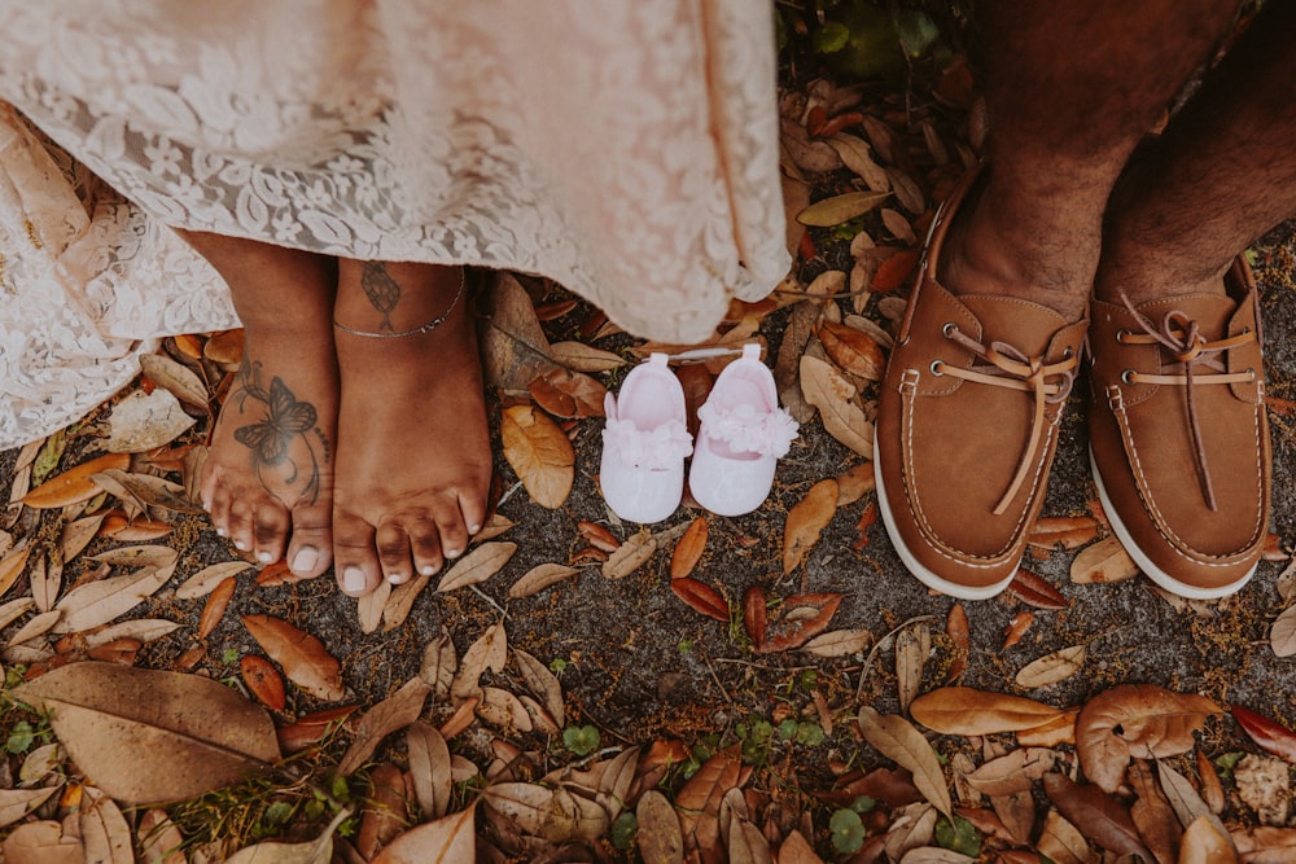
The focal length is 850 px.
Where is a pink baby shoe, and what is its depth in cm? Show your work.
Position in the image: (739, 438)
Edge pixels: (723, 514), (758, 345)
Apparent span = sqrt((758 - 723)^2 + (514 - 345)^2) = 173 px
Physical span ≈ 11.0 cm
Distance from the camera = focal length * physical span / apparent span = 850 * 11.0 / 173 = 54.0 cm
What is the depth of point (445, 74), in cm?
30.5
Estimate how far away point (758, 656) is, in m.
0.540
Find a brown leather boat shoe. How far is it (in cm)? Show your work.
Position in the image: (967, 428)
Edge pixels: (955, 595), (971, 175)
Apparent span = sqrt((971 - 955)^2 + (595 - 175)^2) = 420 px
Physical span ≈ 26.1 cm
Distance from the camera = focal length * physical span / apparent span = 850 * 26.1 / 420 = 52.8 cm
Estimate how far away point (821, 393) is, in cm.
58.1
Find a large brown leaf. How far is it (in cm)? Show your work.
Position in the image: (153, 727)
Edge pixels: (16, 693), (277, 758)
Apparent span = sqrt((277 - 16)^2 + (758 - 693)^2) = 269 px
Physical span ≈ 16.4 cm
Distance from the camera = focal length * physical span / apparent span = 850 * 16.4 / 269 = 51.8 cm
